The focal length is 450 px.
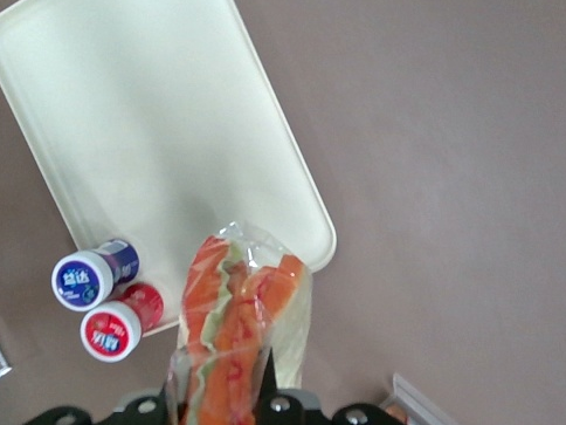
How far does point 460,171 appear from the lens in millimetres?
441

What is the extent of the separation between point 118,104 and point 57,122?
0.074 meters

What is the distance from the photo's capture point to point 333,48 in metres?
0.437

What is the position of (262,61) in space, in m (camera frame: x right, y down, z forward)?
(-0.021, -0.150, 0.446)

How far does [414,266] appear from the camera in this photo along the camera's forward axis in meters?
0.459

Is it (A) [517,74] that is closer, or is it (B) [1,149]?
(A) [517,74]

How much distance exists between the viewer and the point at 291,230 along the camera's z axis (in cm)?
46.5

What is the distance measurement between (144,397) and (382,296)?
0.383m

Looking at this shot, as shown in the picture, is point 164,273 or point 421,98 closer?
point 421,98

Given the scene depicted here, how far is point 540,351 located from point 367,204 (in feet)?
0.737

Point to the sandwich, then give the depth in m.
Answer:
[235, 340], 0.142 m

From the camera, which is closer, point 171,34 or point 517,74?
point 517,74

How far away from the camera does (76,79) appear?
468mm

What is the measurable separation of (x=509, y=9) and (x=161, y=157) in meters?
0.359

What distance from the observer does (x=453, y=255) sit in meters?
0.453

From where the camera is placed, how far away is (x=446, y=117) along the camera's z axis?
1.428 ft

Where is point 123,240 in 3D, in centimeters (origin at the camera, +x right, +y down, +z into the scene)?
(-17.6, 3.1, 48.6)

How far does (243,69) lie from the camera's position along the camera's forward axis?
1.469 feet
